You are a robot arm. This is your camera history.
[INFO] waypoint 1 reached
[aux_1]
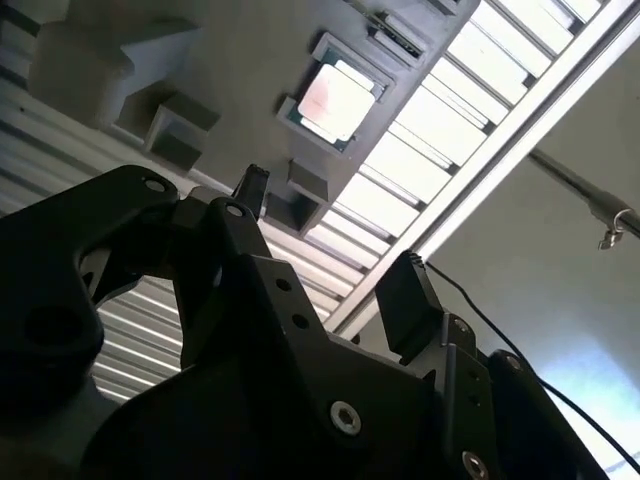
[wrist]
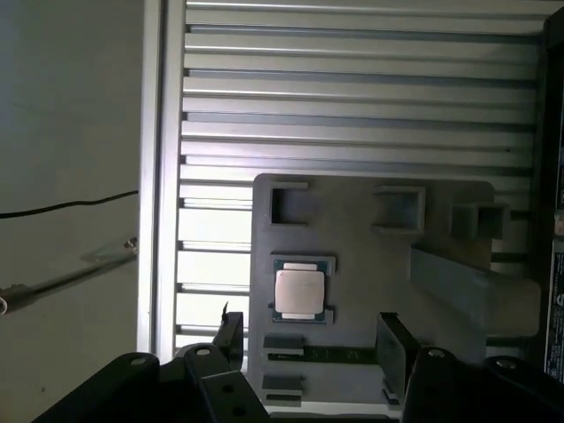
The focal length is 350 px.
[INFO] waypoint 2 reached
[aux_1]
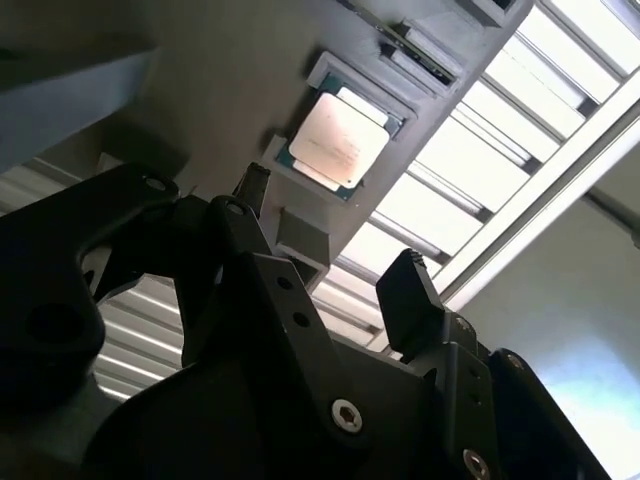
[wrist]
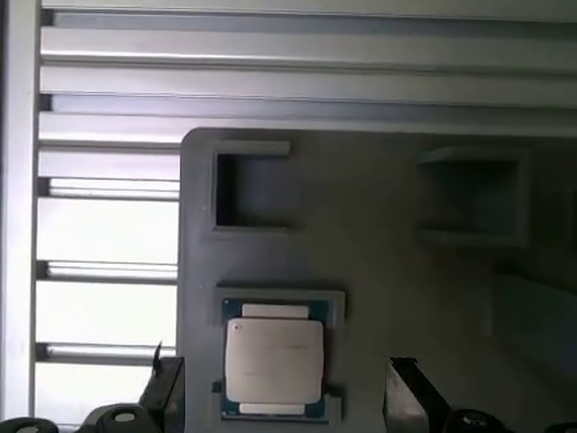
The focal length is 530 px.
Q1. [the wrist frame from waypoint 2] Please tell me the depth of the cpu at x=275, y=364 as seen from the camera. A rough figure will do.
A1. Depth: 23 cm.

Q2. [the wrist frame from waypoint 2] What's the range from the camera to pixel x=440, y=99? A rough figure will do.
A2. Around 25 cm.

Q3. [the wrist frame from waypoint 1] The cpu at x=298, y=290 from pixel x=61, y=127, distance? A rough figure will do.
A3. It's about 122 cm.

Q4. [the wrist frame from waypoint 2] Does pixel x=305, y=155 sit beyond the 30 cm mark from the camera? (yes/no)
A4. no

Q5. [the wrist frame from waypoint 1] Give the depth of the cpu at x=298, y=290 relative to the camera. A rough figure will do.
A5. Depth: 30 cm.

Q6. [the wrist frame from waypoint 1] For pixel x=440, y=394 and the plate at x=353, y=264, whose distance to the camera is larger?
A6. The plate at x=353, y=264, I'd say.

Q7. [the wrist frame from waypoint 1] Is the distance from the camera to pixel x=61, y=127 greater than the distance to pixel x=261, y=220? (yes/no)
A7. yes

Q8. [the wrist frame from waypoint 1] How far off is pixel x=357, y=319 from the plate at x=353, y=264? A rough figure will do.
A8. Around 5 cm.

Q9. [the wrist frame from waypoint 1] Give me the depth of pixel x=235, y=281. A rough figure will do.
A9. Depth: 33 cm.

